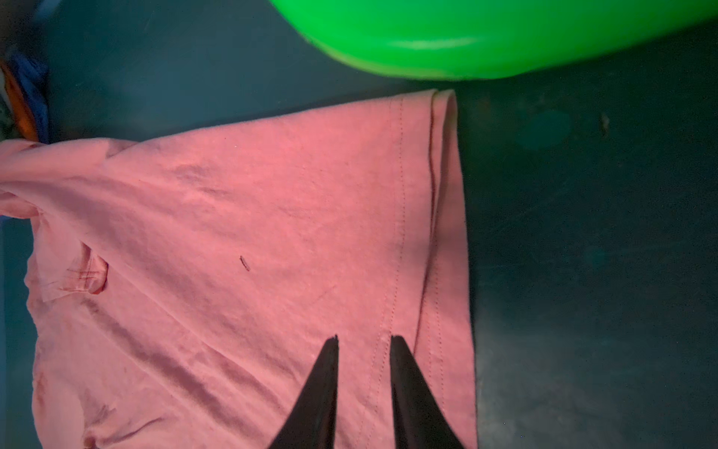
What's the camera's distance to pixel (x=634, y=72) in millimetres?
~98 millimeters
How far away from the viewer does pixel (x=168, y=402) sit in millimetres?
~230 millimeters
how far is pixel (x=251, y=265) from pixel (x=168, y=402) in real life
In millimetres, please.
~168 millimeters
